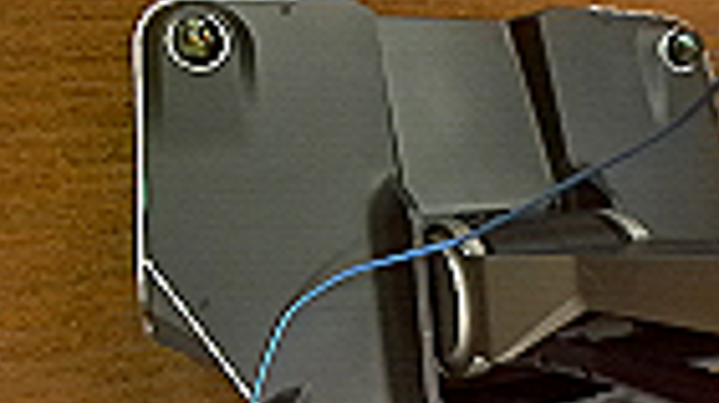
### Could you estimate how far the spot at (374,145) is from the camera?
17.6in

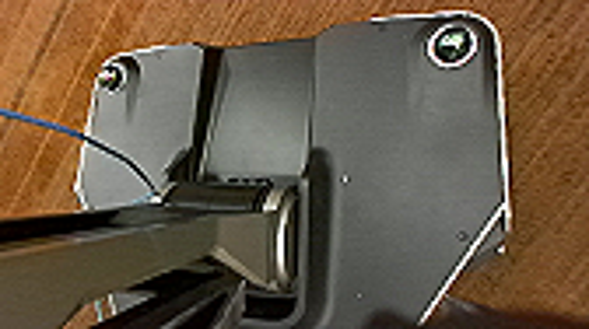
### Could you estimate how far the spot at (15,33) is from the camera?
41.5in

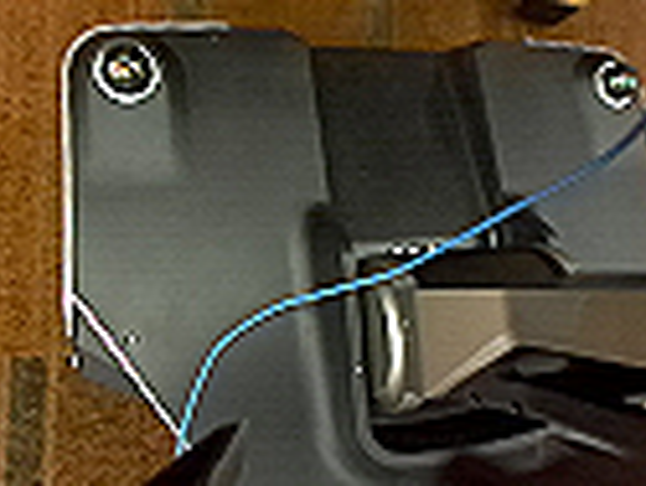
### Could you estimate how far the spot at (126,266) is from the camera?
15.1in

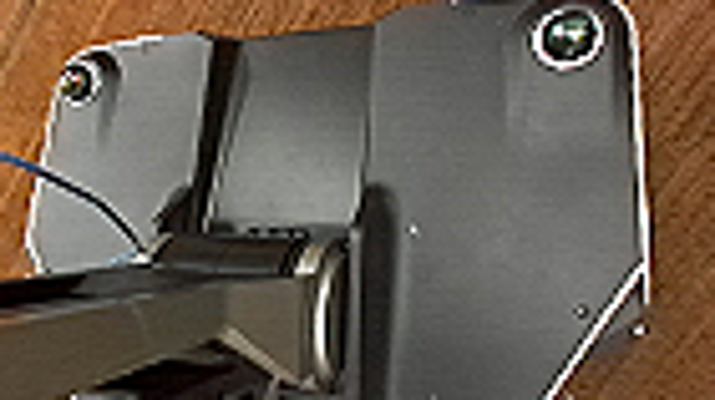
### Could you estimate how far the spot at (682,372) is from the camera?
23.0in

